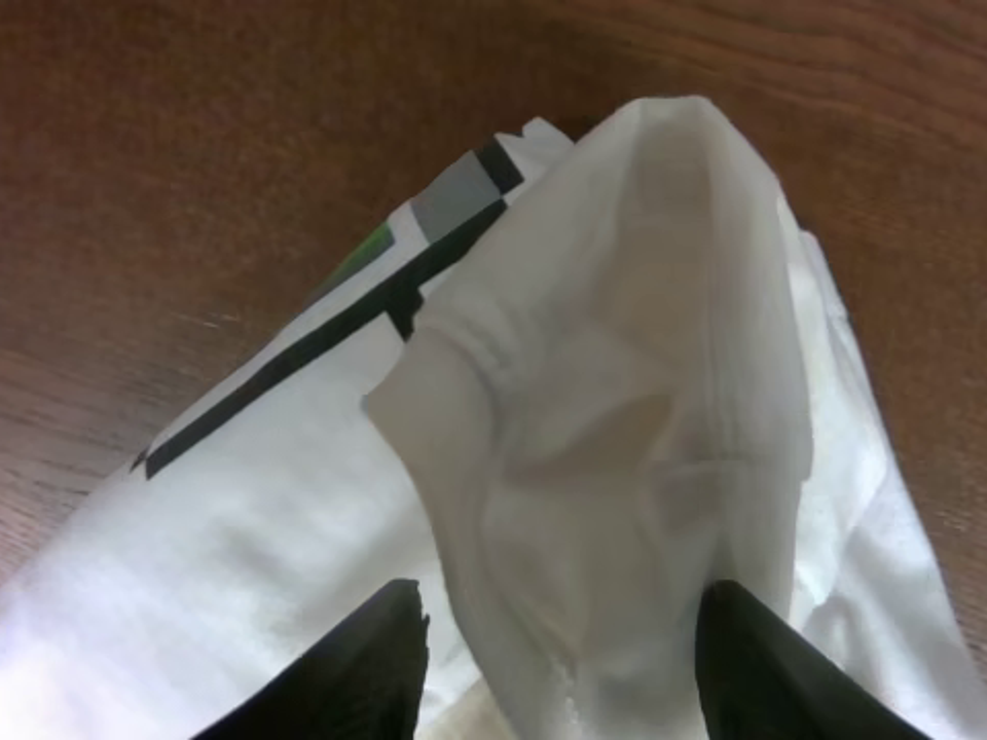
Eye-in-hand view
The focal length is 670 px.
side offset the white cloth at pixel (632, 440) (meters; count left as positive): -0.01
